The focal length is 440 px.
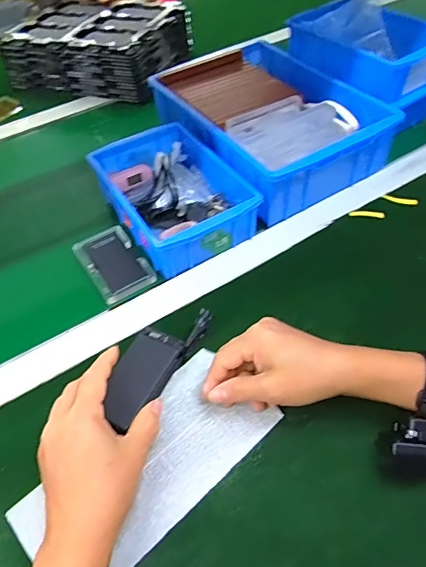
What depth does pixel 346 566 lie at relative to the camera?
0.31 metres

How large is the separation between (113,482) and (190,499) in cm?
7.7

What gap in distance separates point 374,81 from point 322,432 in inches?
18.11

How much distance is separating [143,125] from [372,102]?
2.006ft

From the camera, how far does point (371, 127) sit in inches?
20.62

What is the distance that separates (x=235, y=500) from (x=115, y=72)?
667 millimetres

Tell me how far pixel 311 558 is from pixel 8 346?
0.69m

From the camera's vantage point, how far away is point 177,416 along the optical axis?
389mm

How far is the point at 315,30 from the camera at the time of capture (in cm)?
62.3

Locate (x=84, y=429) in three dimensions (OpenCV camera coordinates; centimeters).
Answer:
(-9.0, 10.2, 30.9)

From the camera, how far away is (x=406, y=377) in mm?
334

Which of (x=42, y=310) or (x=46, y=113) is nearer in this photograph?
(x=46, y=113)

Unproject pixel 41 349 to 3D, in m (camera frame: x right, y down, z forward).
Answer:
(-0.172, 0.066, 0.445)

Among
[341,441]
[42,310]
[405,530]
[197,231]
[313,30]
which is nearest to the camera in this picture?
[405,530]

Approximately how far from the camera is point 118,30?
77.2cm

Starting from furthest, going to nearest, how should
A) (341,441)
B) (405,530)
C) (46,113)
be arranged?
(46,113) → (341,441) → (405,530)

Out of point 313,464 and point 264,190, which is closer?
point 313,464

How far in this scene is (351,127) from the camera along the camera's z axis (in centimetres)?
56.9

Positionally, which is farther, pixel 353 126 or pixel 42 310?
pixel 42 310

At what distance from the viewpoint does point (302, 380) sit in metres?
0.34

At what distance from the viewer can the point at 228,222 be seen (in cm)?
48.5

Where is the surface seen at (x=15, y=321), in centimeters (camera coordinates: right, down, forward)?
(-37.7, 7.2, 84.5)

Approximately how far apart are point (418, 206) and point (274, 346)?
32.2 cm
